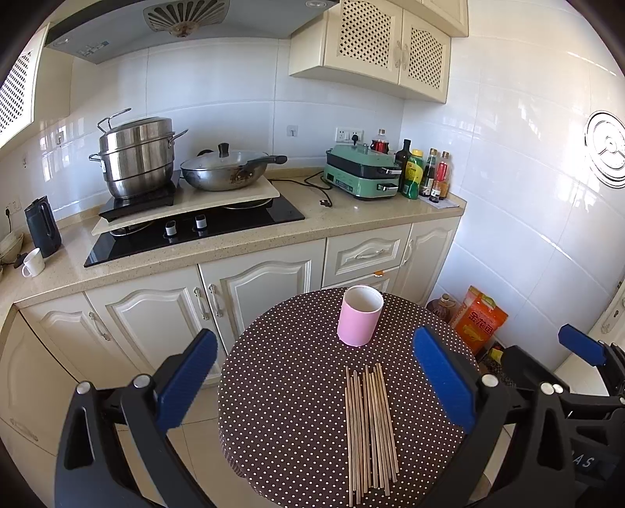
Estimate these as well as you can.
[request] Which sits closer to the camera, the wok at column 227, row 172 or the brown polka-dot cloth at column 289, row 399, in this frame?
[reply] the brown polka-dot cloth
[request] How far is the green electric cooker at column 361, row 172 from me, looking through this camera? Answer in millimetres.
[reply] 883 mm
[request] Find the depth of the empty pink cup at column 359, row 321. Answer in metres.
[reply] 0.447 m
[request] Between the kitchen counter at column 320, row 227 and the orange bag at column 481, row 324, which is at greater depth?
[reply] the orange bag
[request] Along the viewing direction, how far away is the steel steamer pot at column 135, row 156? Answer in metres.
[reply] 0.529 m
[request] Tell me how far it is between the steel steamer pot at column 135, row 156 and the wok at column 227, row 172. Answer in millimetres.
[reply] 314 mm
